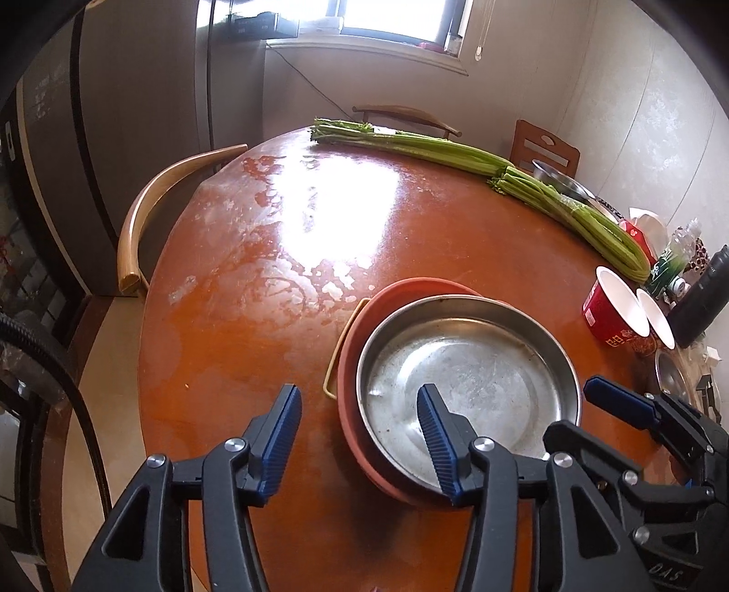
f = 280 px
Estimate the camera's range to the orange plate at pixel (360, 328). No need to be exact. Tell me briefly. Its depth is about 164 millimetres.
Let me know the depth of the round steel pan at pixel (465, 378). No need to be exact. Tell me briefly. Approximately 159 millimetres.
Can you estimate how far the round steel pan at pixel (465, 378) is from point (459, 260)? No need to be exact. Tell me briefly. Roughly 163 millimetres in a straight line.
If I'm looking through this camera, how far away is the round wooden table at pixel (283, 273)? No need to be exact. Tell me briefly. 229 millimetres.
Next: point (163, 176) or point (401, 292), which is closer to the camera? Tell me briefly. Point (401, 292), by the look of it.
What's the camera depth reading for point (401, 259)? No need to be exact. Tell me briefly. Roughly 264 millimetres from the viewpoint.
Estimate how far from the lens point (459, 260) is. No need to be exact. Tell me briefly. Roughly 282 millimetres.
